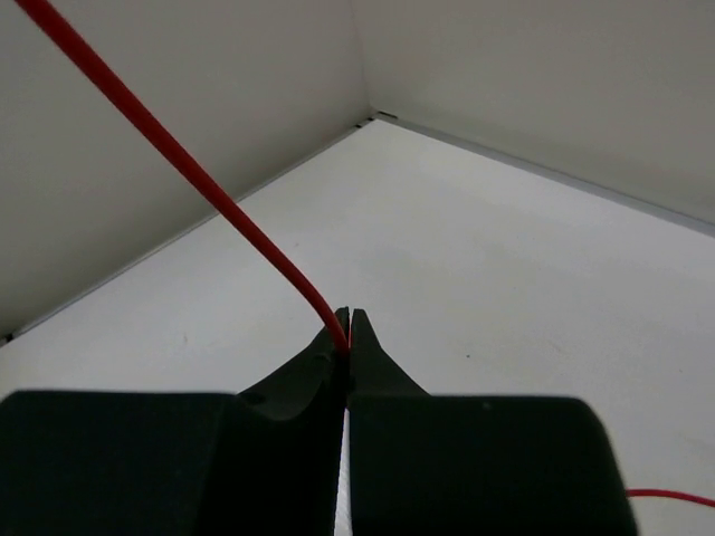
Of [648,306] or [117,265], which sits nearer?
[648,306]

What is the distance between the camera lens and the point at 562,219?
1.632 ft

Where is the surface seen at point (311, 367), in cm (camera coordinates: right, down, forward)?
(-1.2, 2.2, 9.4)

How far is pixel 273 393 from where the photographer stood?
0.079 meters

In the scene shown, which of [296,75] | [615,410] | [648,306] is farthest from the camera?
[296,75]

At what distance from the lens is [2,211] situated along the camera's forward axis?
0.514 m

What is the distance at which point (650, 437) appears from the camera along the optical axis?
319 millimetres

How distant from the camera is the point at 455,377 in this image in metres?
0.382

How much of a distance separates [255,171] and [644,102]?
537 mm

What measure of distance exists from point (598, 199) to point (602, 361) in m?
0.225

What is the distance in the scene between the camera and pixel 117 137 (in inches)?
21.98

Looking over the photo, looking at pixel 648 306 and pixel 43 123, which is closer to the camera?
pixel 648 306

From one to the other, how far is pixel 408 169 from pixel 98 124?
0.404 meters

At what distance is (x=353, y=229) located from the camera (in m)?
0.552

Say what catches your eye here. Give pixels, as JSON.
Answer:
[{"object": "cord", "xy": [191, 168]}]

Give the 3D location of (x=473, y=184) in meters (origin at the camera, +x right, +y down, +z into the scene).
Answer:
(0.138, -0.105, 0.574)

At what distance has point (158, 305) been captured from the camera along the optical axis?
518 millimetres

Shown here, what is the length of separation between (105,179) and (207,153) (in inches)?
5.54
